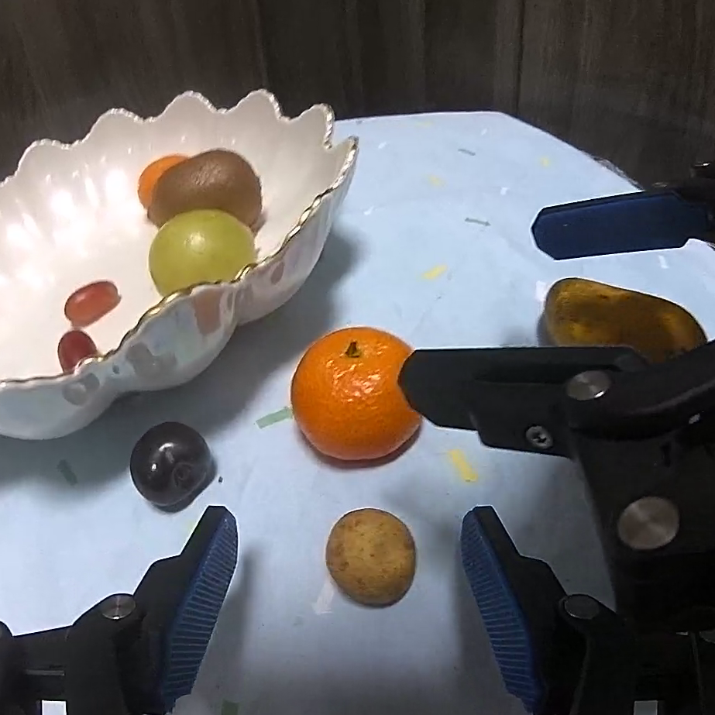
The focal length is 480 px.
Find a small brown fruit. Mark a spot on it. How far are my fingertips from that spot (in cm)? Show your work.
Where the fingertips would meet: pixel (348, 517), depth ≈ 13.1 cm
Small brown fruit: pixel (370, 556), depth ≈ 12.2 cm
Forward = object depth − fingertip depth = 12.2 − 13.1 = -0.9 cm
Right of the fingertips ≈ 0.6 cm
Down from the fingertips ≈ 0.9 cm
Distance = √(forward² + right² + down²) = √((-0.9)² + 0.6² + 0.9²) = 1.4 cm
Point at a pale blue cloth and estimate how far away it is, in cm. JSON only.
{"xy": [510, 193], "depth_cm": 28.6}
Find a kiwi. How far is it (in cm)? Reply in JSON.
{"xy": [206, 187], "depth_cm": 21.8}
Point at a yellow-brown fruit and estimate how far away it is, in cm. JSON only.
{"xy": [617, 324], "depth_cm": 15.8}
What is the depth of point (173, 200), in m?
0.219
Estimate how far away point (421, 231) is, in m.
0.260
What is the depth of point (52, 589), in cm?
13.5
